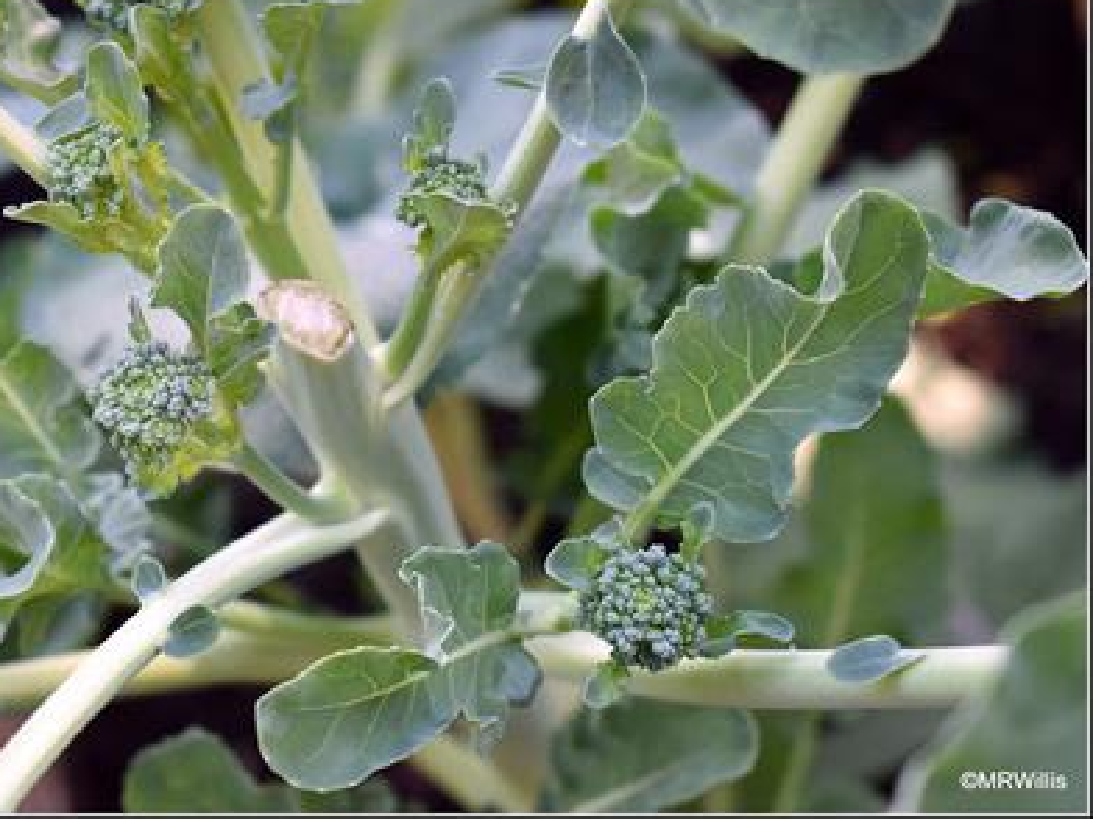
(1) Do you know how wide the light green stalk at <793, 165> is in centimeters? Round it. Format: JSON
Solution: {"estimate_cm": 2}
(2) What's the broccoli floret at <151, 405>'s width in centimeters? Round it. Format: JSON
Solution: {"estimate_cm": 3}
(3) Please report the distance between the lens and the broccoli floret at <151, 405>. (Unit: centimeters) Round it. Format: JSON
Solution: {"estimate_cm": 67}
